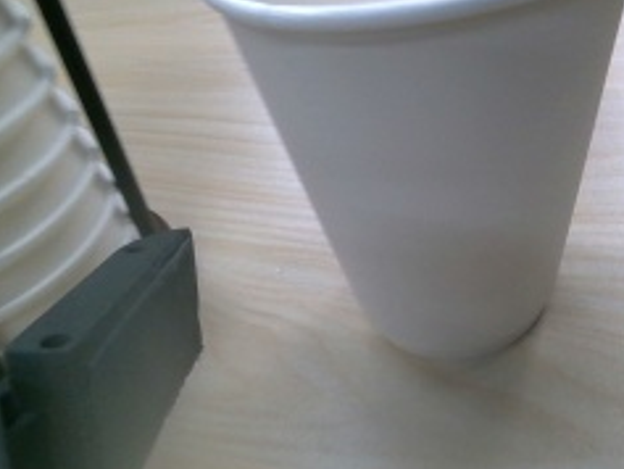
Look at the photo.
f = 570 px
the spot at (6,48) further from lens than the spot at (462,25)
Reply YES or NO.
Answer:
YES.
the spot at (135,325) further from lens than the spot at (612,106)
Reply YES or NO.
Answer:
NO.
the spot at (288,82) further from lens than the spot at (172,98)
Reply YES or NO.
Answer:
NO.
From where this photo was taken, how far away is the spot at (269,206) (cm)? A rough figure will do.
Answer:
The spot at (269,206) sits about 23 cm away.
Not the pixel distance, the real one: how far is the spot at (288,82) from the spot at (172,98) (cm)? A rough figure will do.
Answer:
Looks like 23 cm.
